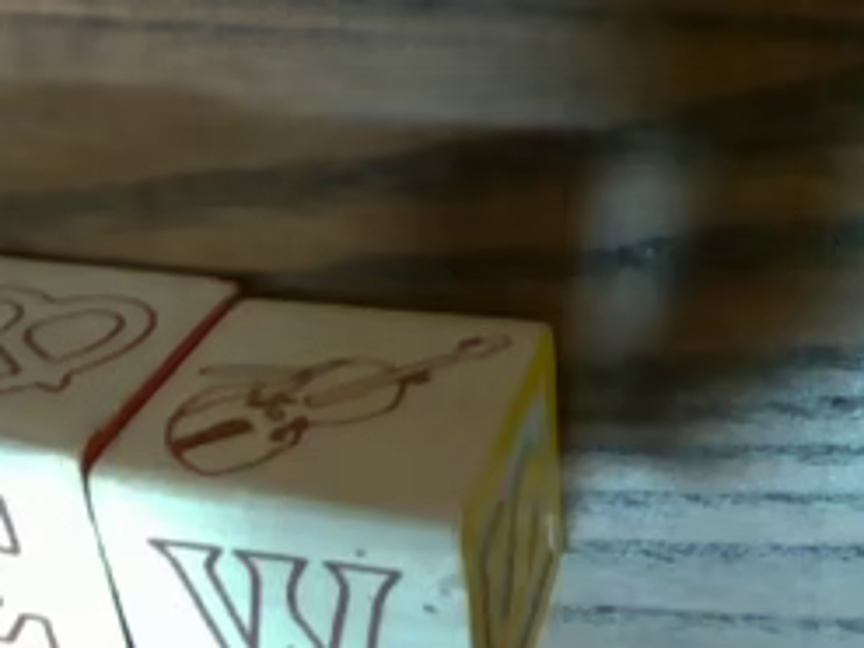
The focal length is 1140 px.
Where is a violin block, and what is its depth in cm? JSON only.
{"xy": [327, 488], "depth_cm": 8.4}
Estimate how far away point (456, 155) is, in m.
0.098
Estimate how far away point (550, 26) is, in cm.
9.1
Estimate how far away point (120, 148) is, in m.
0.106
